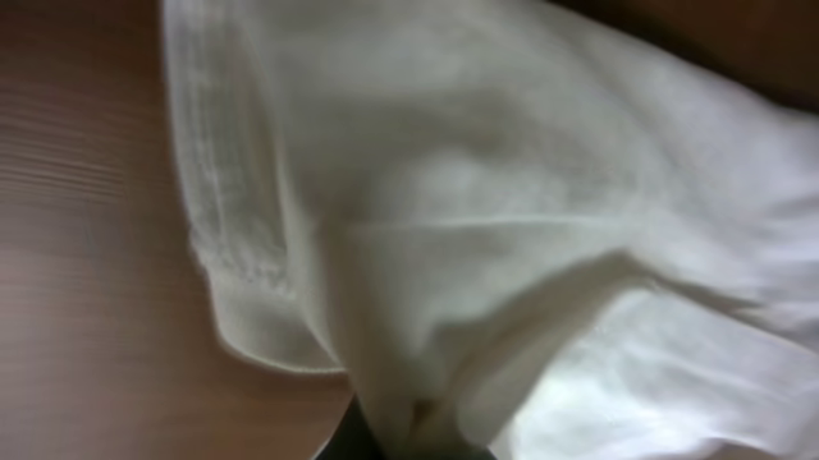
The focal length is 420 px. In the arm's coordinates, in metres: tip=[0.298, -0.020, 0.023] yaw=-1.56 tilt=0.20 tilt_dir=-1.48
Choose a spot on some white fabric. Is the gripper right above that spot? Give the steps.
White fabric: pixel (502, 202)
Spot straight below the gripper: (387, 302)
Gap right in the image ≈ 0.034 m
Gap up in the image ≈ 0.027 m
Image right, in the arm's axes = (cos(yaw), sin(yaw)) = (cos(-1.56), sin(-1.56)) = (0.011, -1.000)
Image up, in the arm's axes = (-sin(yaw), cos(yaw)) = (1.000, 0.011)
Move = gap right · image right + gap up · image up = 0.034 · (0.011, -1.000) + 0.027 · (1.000, 0.011) = (0.027, -0.034) m
Goal = tip + move = (0.298, -0.020) + (0.027, -0.034) = (0.325, -0.054) m
Distance to move = √(0.027² + (-0.034)²) = 0.043 m
Lined up (within 0.02 m)? 0.043 ≥ 0.02, so no
